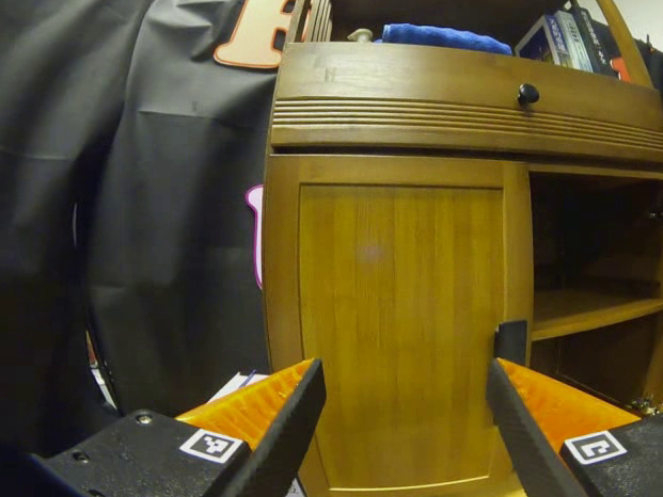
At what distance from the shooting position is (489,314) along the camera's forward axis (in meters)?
0.309

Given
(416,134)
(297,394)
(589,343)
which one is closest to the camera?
(297,394)

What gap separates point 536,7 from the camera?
48.8cm

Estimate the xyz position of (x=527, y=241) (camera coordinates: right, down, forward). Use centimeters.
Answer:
(19.3, -0.4, 30.5)

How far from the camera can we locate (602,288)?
485mm

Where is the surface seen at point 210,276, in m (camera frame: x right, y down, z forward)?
(-0.246, 0.069, 0.675)

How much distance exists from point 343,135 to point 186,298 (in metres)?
0.508

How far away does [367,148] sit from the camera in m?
0.318

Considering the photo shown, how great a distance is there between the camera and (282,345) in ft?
1.041

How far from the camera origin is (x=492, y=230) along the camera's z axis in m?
0.308

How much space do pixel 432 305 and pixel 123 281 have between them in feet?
1.747

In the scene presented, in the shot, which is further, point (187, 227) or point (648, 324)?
point (187, 227)

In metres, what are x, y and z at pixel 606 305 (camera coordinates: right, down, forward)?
(0.369, 0.104, 0.364)

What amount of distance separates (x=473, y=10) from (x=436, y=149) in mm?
589

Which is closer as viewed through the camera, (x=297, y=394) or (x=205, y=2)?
(x=297, y=394)

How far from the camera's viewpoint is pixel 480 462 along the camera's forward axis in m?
0.316

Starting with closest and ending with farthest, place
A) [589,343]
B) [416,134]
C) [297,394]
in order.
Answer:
[297,394]
[416,134]
[589,343]

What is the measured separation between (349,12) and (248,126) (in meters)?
0.390

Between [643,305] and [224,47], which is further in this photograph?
[224,47]

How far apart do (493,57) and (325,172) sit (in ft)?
0.835

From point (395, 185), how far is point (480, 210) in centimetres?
8.8

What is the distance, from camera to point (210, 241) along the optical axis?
0.669m

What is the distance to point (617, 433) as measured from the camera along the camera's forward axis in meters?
0.059
